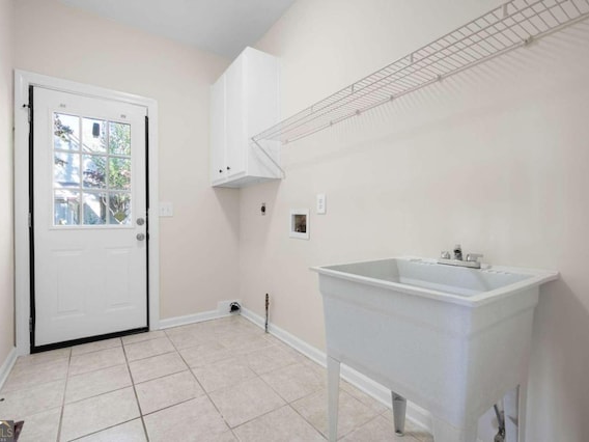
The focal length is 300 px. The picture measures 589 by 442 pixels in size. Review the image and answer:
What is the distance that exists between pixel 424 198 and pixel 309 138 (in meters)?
0.99

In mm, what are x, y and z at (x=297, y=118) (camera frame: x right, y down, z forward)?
(14, -749, 2171)

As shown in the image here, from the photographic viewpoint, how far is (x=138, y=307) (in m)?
2.54

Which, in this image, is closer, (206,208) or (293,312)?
(293,312)

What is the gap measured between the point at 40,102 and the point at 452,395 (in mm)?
3020

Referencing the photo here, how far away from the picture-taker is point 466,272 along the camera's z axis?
3.97 ft

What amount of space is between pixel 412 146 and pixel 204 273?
2203 millimetres

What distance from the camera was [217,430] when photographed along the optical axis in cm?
138

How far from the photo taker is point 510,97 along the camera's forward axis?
3.83 feet

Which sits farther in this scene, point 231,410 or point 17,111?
point 17,111

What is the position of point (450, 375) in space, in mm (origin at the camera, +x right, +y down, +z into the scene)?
(426, 423, 833)

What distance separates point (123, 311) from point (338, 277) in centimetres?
220

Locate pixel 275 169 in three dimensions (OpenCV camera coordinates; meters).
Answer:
(-0.16, -0.42, 2.41)

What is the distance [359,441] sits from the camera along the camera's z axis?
1345 mm

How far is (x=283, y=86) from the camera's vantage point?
239 cm

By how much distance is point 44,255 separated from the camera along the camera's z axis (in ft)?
7.07

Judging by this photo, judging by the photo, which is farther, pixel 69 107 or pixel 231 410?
pixel 69 107

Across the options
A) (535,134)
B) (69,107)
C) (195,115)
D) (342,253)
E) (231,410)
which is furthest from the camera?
(195,115)

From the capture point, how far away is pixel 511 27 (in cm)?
113

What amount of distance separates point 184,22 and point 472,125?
2406 millimetres

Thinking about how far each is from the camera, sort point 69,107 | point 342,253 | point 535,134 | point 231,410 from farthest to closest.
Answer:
point 69,107, point 342,253, point 231,410, point 535,134

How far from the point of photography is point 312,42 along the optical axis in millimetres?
2114

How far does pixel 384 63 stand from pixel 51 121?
241cm
